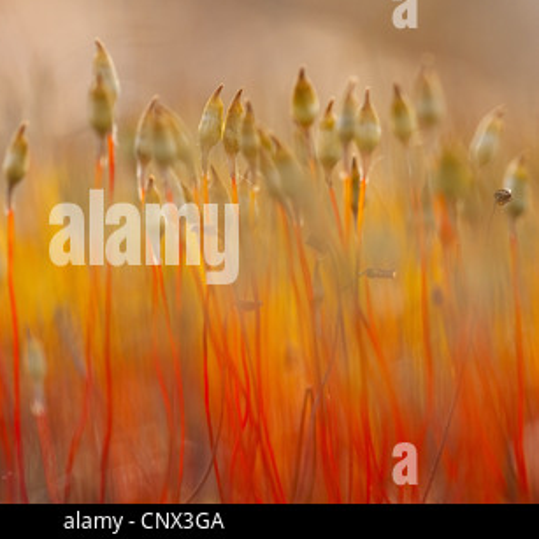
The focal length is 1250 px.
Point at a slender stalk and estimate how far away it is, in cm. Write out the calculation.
Location: (106, 341)
Edge pixels: (102, 503), (109, 134)
Size in pixels = sqrt((109 - 102)^2 + (503 - 134)^2) = 369 px
Actual size: about 3.0 cm
Depth = focal length * actual size / size in pixels = 1250 * 3.0 / 369 = 10.2 cm
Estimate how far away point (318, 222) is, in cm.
10.3
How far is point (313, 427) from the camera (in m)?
0.104
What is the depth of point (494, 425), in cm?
10.5
